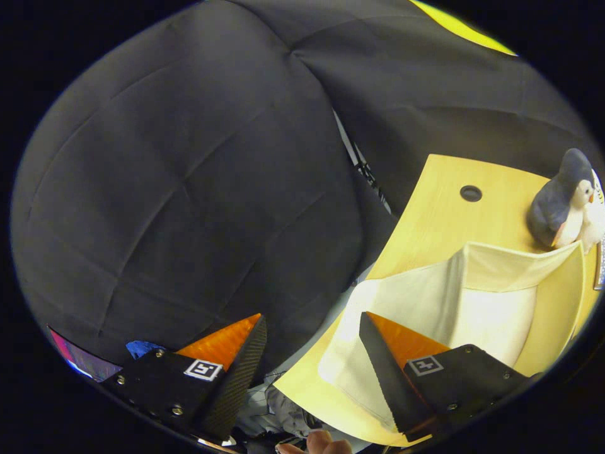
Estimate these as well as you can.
Checking the wooden table at x=438, y=208 against the cream storage box at x=457, y=303, the one with less depth is the cream storage box.
The depth of the surface at x=318, y=290 is 92.3 centimetres.
The 3D distance between the wooden table at x=438, y=208 and the cream storage box at x=457, y=303 comes to 32.8 centimetres.
Checking the surface at x=146, y=250 against the surface at x=288, y=149, the farther from the camera turns out to be the surface at x=288, y=149.
The surface at x=259, y=205 lies at roughly 61.8 centimetres from the camera.
The direct distance between the surface at x=146, y=250 and the surface at x=318, y=290 works out to 74.5 centimetres.
